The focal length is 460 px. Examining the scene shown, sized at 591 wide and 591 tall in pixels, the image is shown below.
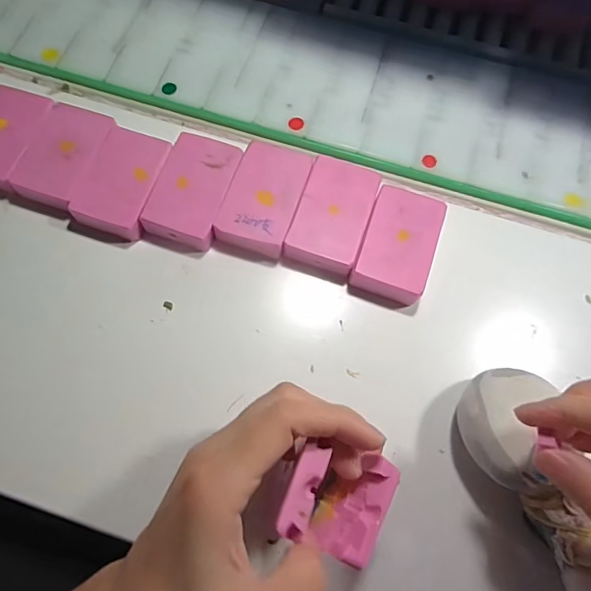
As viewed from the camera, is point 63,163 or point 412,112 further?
point 412,112

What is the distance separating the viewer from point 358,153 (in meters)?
0.315

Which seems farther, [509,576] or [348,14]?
[348,14]

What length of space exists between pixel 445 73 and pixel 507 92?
47 millimetres

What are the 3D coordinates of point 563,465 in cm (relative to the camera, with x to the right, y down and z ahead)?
(10.0, 6.3, 17.4)

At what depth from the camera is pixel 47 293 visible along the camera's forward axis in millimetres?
278

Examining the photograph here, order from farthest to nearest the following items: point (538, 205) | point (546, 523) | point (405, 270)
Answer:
point (538, 205)
point (405, 270)
point (546, 523)

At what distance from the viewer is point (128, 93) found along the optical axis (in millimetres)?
329

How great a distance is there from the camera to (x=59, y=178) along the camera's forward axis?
28.6 centimetres

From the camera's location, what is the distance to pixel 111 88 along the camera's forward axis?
0.330m

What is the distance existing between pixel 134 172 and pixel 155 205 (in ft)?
0.084

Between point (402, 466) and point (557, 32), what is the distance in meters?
0.356

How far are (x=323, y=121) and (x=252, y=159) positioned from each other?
0.065 meters

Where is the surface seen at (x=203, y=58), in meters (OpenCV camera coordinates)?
(-0.068, -0.176, 0.337)

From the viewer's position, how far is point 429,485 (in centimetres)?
25.4

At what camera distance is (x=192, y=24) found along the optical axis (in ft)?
1.142

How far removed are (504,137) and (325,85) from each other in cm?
13.2

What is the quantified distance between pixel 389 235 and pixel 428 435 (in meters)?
0.119

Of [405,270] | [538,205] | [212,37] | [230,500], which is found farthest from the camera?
[212,37]

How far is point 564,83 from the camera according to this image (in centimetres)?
34.9

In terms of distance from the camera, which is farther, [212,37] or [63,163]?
[212,37]

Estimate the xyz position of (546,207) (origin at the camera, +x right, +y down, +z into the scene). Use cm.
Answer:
(16.6, -5.9, 30.9)

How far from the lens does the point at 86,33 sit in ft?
1.126
